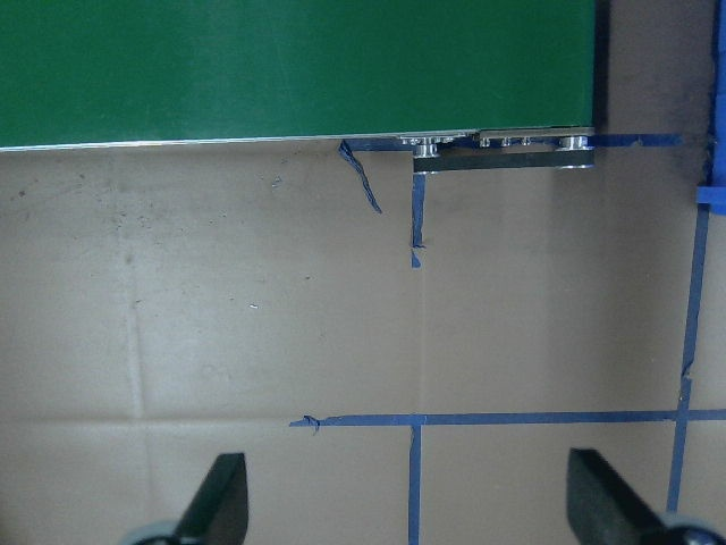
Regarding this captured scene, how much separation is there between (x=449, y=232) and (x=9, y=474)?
45.8cm

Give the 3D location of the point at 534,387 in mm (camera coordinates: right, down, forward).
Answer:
(150, 102, 468)

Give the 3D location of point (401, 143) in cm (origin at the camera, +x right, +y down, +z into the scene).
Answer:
(2.9, -10.5, 43.1)

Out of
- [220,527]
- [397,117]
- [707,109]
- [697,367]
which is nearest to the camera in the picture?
[220,527]

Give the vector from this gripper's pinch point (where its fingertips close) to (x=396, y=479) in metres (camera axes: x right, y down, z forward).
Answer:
(0.017, 0.132, 0.324)

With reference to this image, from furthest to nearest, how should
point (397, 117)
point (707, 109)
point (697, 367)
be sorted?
point (697, 367) > point (707, 109) > point (397, 117)

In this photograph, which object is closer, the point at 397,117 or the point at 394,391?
the point at 397,117

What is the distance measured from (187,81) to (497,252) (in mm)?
273

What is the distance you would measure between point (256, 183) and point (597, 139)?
281 mm

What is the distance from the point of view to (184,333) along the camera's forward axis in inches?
18.13

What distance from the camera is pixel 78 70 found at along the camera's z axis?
0.357 meters

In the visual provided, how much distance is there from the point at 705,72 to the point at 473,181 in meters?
0.203

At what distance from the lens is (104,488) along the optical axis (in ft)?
1.595

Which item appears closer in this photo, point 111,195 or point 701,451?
point 111,195

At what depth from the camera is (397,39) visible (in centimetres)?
35.2

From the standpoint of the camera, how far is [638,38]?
0.417 meters

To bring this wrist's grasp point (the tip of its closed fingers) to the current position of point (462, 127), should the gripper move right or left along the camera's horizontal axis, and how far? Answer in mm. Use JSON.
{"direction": "right", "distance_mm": 54}

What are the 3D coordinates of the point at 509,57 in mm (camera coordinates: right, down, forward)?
(97, -144, 354)

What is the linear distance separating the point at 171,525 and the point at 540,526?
345mm

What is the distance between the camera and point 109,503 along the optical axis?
489mm

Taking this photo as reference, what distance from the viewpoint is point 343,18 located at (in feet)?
1.149

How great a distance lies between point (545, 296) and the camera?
454mm

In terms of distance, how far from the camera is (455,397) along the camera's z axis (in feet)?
1.542

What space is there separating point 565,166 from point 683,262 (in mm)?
170

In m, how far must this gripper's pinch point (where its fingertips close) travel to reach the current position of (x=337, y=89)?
0.269

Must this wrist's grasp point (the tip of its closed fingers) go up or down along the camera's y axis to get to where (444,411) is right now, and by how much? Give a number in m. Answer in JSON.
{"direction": "down", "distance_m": 0.067}

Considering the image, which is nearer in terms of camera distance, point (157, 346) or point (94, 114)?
point (94, 114)
